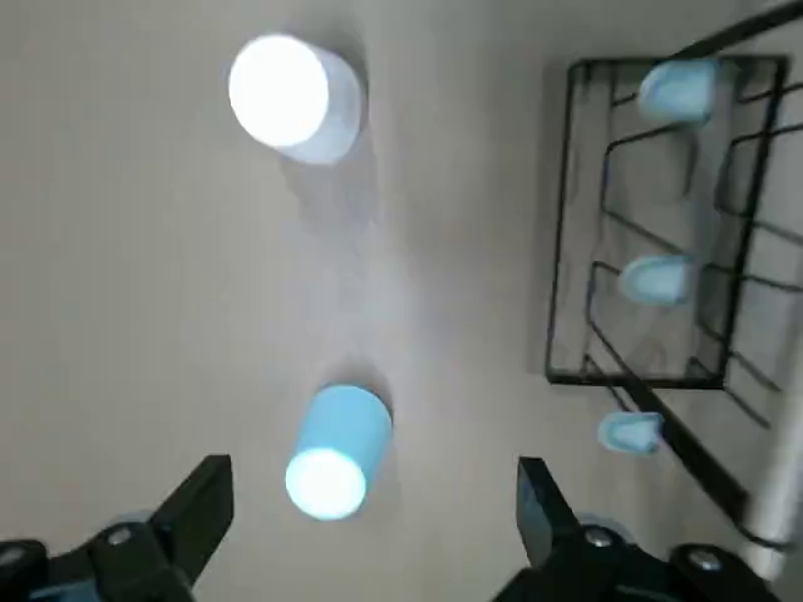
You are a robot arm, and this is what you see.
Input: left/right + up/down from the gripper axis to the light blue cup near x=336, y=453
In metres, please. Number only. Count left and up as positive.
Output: 0.039, -0.066
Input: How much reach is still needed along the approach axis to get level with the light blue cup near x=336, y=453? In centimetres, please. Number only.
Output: 15.7
